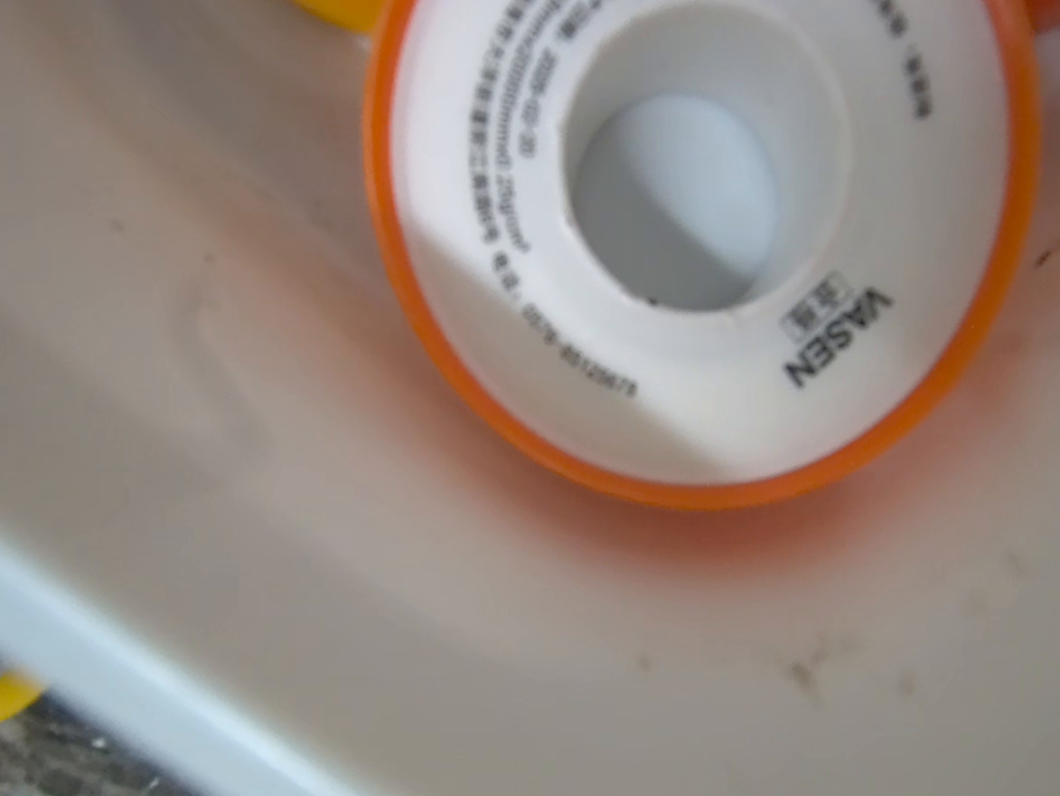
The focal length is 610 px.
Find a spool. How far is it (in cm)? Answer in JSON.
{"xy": [798, 42], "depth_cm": 6.6}
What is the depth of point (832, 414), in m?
0.069
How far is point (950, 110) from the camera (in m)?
0.067
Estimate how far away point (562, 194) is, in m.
0.067
